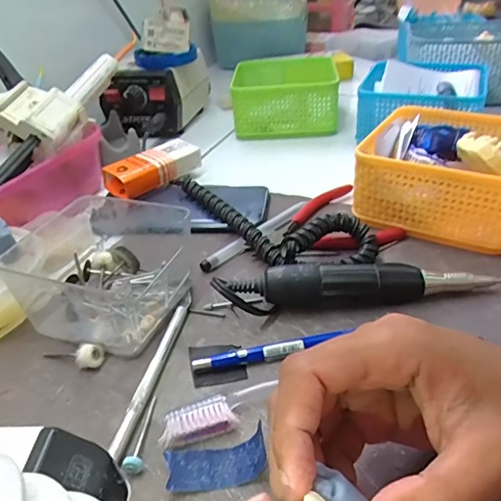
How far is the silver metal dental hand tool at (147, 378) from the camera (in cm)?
29.5
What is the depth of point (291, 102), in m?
0.582
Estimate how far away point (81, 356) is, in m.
0.297
